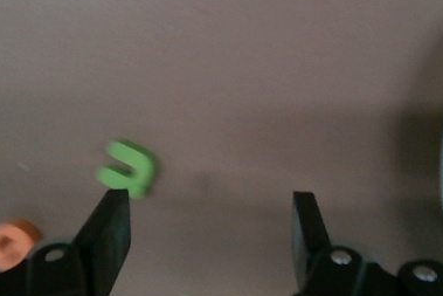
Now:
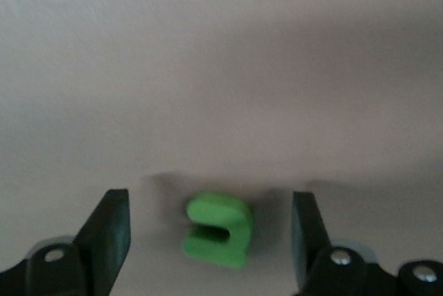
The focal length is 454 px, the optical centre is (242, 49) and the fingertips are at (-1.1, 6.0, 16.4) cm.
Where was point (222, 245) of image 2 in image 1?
[129, 178]
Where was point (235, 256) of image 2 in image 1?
[138, 188]
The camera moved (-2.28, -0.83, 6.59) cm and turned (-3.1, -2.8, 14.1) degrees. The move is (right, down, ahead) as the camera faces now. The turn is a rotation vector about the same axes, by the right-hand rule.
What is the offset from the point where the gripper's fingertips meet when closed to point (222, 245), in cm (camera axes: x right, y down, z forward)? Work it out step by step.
Same point in image 1: (129, 178)
Lens distortion: small
With the camera's turn undone = (129, 178) rotated by (3.1, 2.8, -14.1) degrees = (184, 171)
Shift in y = 171 - 245 = -74 px
Pixels from centre = 171 - 49 = 122 px
Depth = (focal length * move down - pixels from centre * move ahead) / shift = (454 * (-0.83) - 122 * 6.59) / (-74) = (-376.82 - 803.98) / (-74) = -1180.8 / (-74) = 16.0 cm
Right of the camera = (x - centre x) * depth / focal length = (222 - 242) * 16.0 / 454 = -0.7 cm
Down from the camera = (y - centre y) * depth / focal length = (245 - 49) * 16.0 / 454 = 6.9 cm
Offset = (right, down, depth) - fingertips = (-0.7, 6.9, 16.0) - (-1.1, 6.0, 16.4) = (0.4, 0.9, -0.4) cm
Would the fingertips close on that exact spot? yes
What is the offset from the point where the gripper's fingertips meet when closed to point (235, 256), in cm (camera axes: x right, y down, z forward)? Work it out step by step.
Same point in image 1: (138, 188)
Lens distortion: small
With the camera's turn undone = (138, 188) rotated by (3.1, 2.8, -14.1) degrees = (195, 179)
Shift in y = 179 - 256 = -77 px
Pixels from centre = 179 - 49 = 130 px
Depth = (focal length * move down - pixels from centre * move ahead) / shift = (454 * (-0.83) - 130 * 6.59) / (-77) = (-376.82 - 856.7) / (-77) = -1233.52 / (-77) = 16.0 cm
Right of the camera = (x - centre x) * depth / focal length = (235 - 242) * 16.0 / 454 = -0.2 cm
Down from the camera = (y - centre y) * depth / focal length = (256 - 49) * 16.0 / 454 = 7.3 cm
Offset = (right, down, depth) - fingertips = (-0.2, 7.3, 16.0) - (-1.1, 6.0, 16.4) = (0.9, 1.3, -0.4) cm
Would the fingertips close on that exact spot? maybe
